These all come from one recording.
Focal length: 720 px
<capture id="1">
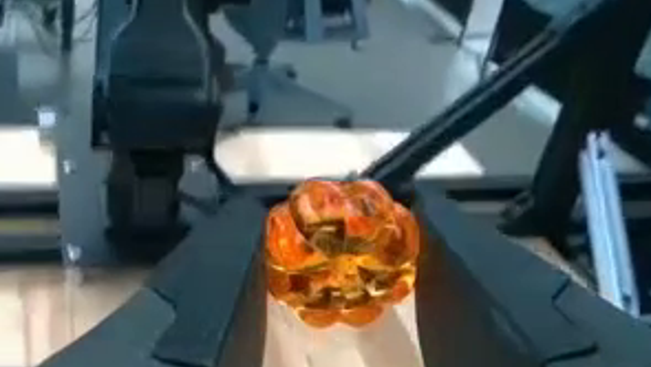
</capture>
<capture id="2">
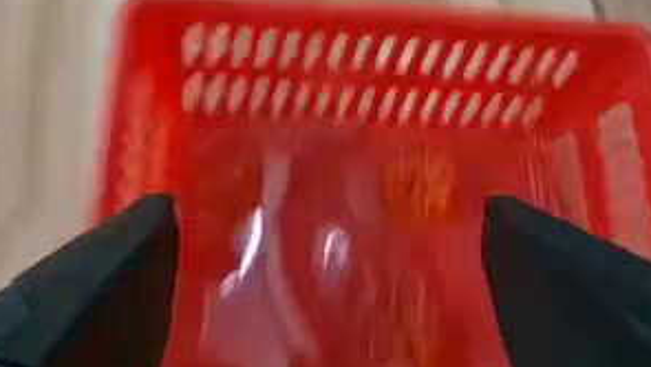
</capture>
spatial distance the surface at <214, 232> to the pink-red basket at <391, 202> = 5.8 centimeters
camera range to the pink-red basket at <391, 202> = 23.7 centimeters
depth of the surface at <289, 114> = 23.5 centimeters
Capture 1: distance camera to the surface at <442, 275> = 8.7 centimeters
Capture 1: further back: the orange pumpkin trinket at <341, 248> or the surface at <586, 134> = The surface at <586, 134>
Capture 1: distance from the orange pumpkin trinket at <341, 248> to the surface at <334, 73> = 273.8 centimeters
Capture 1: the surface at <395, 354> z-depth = 52.2 centimeters
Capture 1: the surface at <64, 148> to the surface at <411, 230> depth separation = 49.2 centimeters
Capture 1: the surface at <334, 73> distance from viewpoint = 281.0 centimeters
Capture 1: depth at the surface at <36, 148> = 61.3 centimeters
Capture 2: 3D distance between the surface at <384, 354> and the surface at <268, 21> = 10.6 centimeters
